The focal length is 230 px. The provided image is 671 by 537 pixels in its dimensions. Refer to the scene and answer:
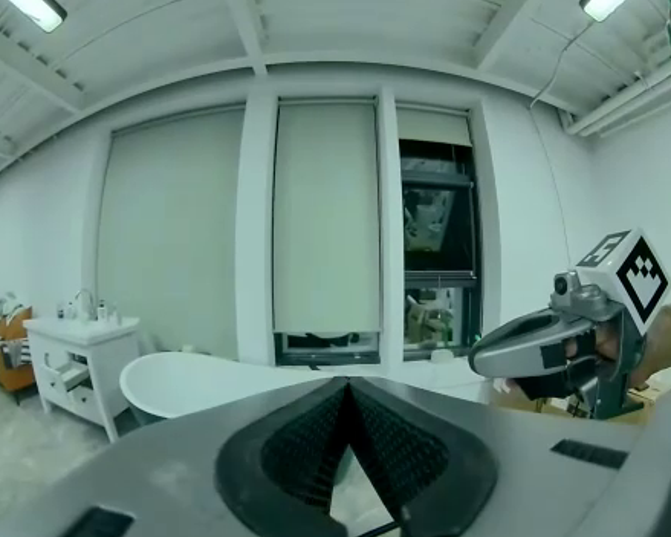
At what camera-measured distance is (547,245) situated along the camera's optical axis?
4.696 ft

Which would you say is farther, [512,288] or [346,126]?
[346,126]

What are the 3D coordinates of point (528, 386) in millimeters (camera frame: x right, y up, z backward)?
(177, -110, -162)

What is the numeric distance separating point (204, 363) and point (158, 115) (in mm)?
2131

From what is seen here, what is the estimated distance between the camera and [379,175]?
1609 millimetres

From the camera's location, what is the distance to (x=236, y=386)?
130.7 cm

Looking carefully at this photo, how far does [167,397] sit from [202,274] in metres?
0.87

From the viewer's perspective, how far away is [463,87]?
146.0cm

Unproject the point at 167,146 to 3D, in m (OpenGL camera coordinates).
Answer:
(-1.452, 1.045, -1.611)

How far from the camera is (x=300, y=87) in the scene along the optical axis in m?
1.52

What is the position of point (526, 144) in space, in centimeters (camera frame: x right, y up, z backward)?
(160.0, 104.5, -146.0)

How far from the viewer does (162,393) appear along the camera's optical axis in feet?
3.46

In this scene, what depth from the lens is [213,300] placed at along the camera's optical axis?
1603 mm

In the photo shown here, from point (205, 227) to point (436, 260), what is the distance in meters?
1.79

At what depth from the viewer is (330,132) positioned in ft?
5.40

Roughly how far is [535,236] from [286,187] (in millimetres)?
1950

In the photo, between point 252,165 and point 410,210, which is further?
point 410,210

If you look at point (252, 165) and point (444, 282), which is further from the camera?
point (444, 282)

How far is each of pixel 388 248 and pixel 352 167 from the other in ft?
2.26

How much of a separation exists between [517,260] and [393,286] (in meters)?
0.98

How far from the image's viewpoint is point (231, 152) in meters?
1.62
